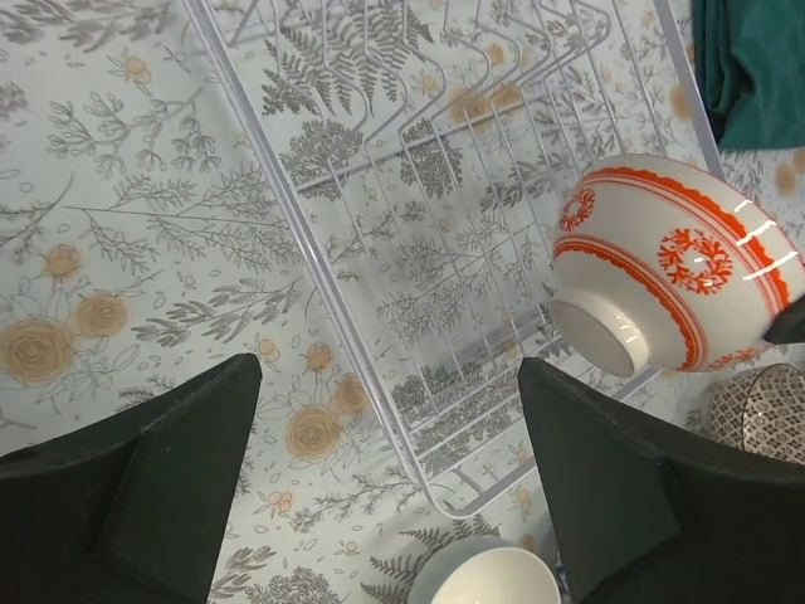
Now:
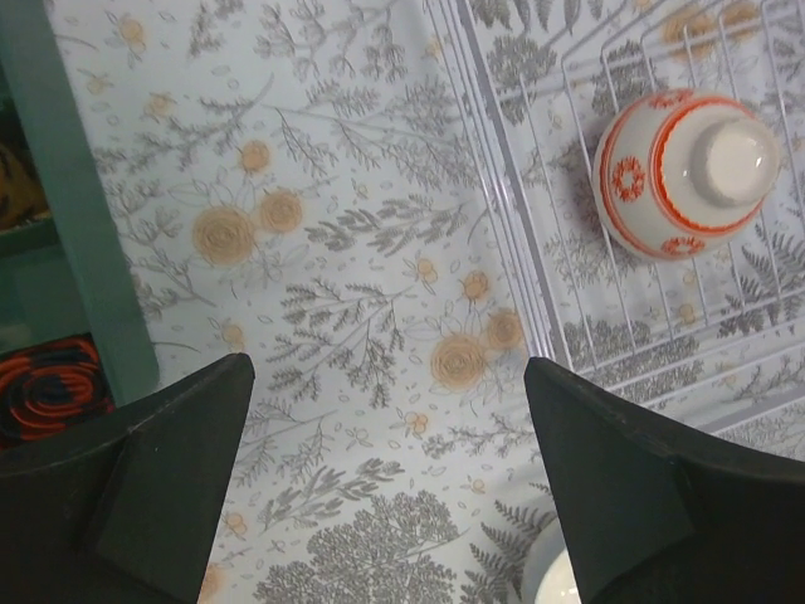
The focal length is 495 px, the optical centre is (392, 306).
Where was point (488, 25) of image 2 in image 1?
[295, 112]
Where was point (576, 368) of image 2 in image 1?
[423, 417]
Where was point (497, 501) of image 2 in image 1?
[372, 558]
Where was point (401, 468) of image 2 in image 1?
[272, 551]
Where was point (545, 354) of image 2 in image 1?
[391, 410]
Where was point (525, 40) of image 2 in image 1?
[332, 124]
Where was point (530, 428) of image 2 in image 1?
[391, 480]
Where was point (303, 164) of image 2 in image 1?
[121, 262]
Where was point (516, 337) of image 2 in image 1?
[364, 399]
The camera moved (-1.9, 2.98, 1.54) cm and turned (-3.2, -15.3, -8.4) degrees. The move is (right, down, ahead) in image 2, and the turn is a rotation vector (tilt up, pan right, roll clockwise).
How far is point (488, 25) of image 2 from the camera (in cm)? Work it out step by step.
Same point in image 1: (295, 112)
Lens distortion: small
Corrected for the turn = (295, 112) rotated by (3.2, 15.3, 8.4) degrees = (459, 79)
Shift in y = 79 − 25 = 54 px
Pixels from centre = 79 − 306 = -227 px
Depth = (focal length × move down − pixels from centre × move ahead) / shift = (495 × 2.98 − (-227) × 1.54) / 54 = (1475.1 − (-349.58)) / 54 = 1824.68 / 54 = 33.8 cm
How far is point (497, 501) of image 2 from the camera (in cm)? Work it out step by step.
Same point in image 1: (372, 558)
Lens distortion: small
Corrected for the turn = (372, 558) rotated by (3.2, 15.3, 8.4) degrees = (470, 532)
Shift in y = 532 − 501 = 31 px
Pixels from centre = 532 − 306 = 226 px
Depth = (focal length × move down − pixels from centre × move ahead) / shift = (495 × 2.98 − 226 × 1.54) / 31 = (1475.1 − 348.04) / 31 = 1127.06 / 31 = 36.4 cm
